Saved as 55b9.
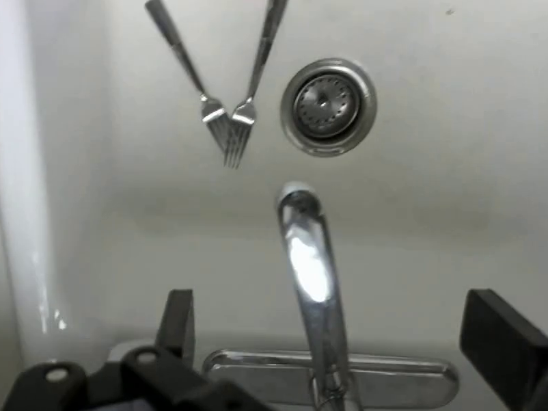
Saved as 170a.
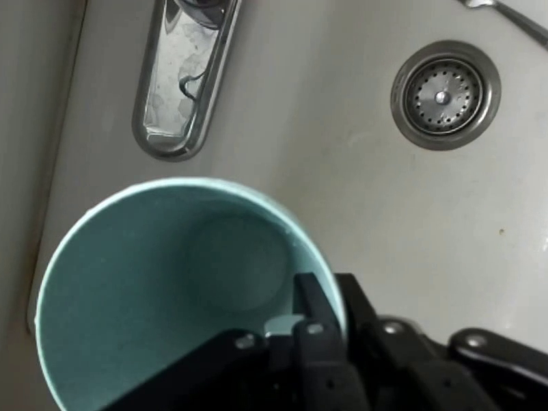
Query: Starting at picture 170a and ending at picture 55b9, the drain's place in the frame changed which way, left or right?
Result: left
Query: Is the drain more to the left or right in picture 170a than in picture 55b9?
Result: right
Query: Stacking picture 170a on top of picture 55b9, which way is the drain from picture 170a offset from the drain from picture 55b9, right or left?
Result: right
